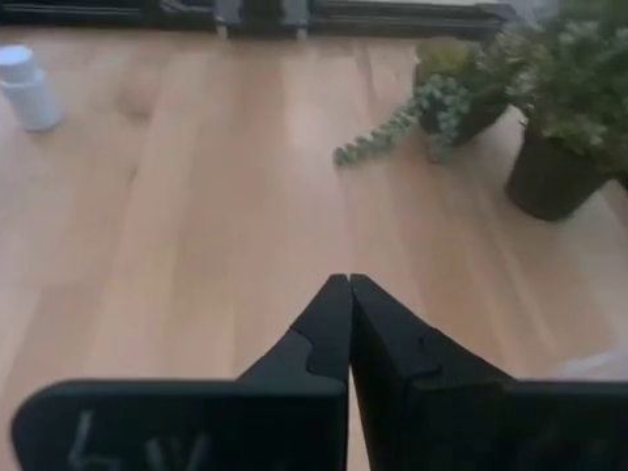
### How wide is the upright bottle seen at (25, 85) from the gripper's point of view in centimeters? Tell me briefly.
roughly 4.0 centimetres

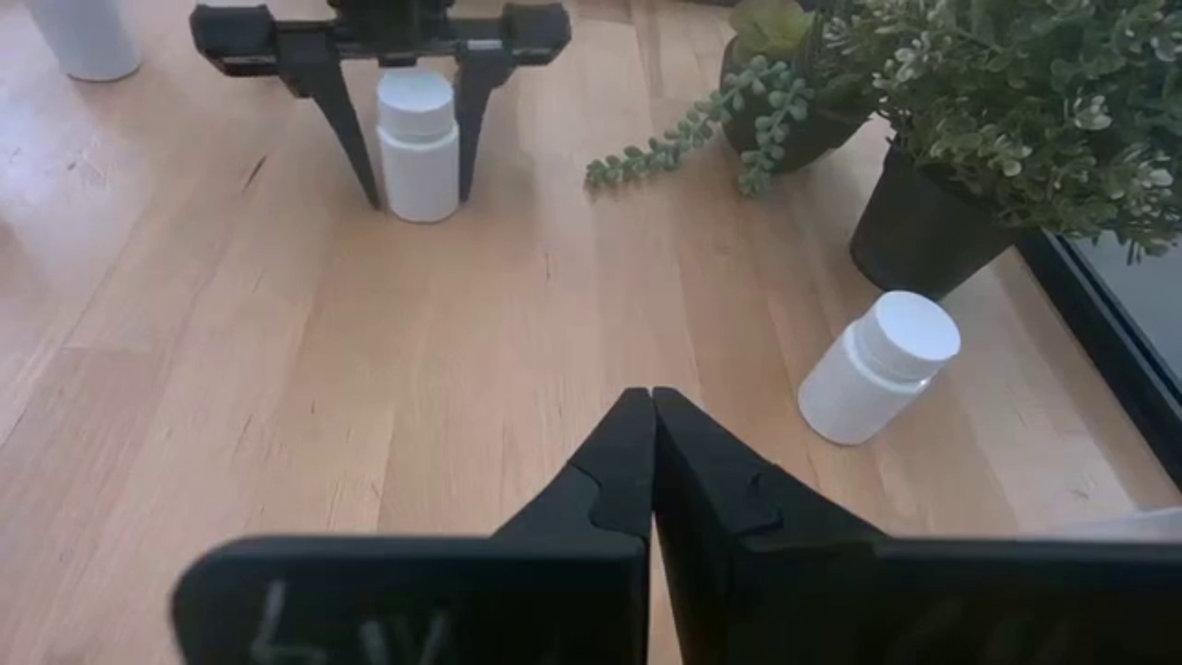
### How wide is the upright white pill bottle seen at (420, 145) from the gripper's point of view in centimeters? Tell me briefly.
roughly 3.9 centimetres

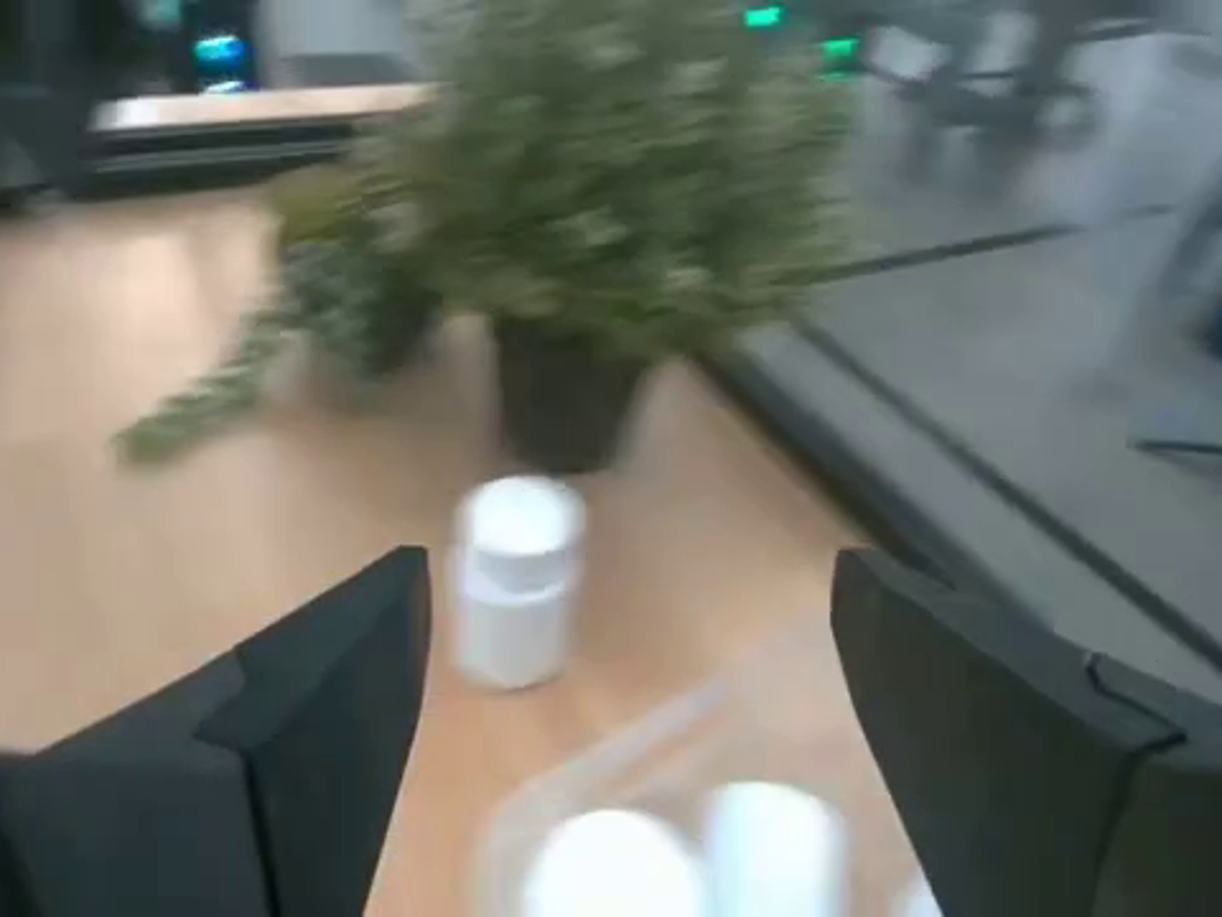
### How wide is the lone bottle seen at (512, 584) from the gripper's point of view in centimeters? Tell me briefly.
roughly 4.1 centimetres

